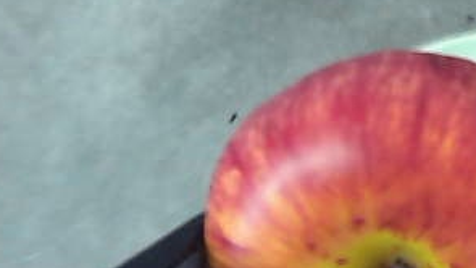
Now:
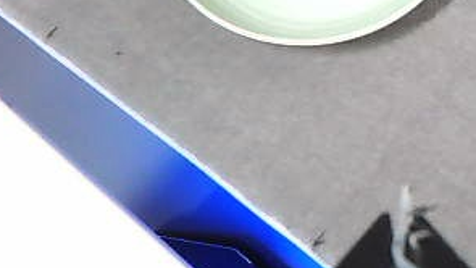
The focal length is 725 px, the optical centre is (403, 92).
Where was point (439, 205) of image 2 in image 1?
out of view
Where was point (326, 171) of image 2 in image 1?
out of view
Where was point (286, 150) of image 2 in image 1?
out of view
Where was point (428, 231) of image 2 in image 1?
on the gripper
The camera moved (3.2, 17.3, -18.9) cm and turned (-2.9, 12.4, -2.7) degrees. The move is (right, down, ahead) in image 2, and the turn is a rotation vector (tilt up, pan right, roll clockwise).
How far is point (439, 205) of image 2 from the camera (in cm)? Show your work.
Match in image 1: out of view, so can't triangulate
Depth: about 41.5 cm
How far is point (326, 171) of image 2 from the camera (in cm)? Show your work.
Match in image 1: out of view, so can't triangulate
Depth: about 42.5 cm
